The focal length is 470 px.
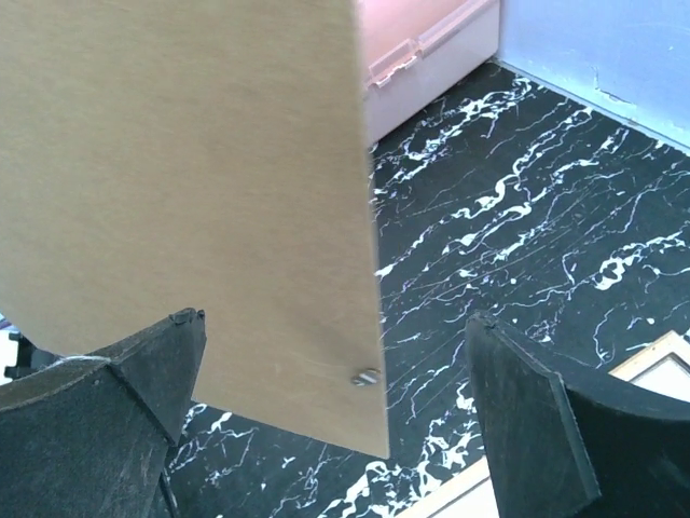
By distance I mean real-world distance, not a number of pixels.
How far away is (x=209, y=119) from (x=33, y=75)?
6.3 cm

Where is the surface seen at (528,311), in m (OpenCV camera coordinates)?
(0.195, 0.056, 0.490)

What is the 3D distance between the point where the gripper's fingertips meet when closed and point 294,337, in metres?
0.073

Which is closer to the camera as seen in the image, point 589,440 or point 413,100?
point 589,440

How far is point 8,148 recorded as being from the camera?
184mm

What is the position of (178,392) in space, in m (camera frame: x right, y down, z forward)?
(-0.045, 0.036, 0.127)

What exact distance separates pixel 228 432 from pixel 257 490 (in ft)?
0.256

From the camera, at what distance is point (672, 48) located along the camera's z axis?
498mm

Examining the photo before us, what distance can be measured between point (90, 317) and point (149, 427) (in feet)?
0.694

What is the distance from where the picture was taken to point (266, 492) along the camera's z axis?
480 mm

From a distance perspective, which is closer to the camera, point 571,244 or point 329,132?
point 329,132

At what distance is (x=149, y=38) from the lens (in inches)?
4.89

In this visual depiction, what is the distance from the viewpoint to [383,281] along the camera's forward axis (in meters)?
0.577

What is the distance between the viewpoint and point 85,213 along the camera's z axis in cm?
19.9

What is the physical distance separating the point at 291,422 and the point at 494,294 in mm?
299

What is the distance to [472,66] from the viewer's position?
0.723 m

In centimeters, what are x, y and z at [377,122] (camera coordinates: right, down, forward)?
(4.8, -19.9, 68.2)

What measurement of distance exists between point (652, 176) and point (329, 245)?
20.54 inches

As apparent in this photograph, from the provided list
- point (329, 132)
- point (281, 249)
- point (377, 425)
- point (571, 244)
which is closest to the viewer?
point (329, 132)

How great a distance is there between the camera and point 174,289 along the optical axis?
0.731ft

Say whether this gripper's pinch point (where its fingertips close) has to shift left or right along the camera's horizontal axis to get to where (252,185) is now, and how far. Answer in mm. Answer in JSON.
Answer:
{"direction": "left", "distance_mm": 25}

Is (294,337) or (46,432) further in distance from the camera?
(294,337)

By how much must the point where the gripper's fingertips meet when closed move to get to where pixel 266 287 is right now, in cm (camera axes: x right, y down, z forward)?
(-2.8, -0.7, 4.5)

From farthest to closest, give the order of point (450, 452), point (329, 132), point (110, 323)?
1. point (450, 452)
2. point (110, 323)
3. point (329, 132)

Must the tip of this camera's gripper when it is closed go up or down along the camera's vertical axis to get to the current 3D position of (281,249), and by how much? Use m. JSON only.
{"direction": "up", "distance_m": 0.022}

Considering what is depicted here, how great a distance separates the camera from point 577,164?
57.3cm

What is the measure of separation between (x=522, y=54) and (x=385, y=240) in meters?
0.372
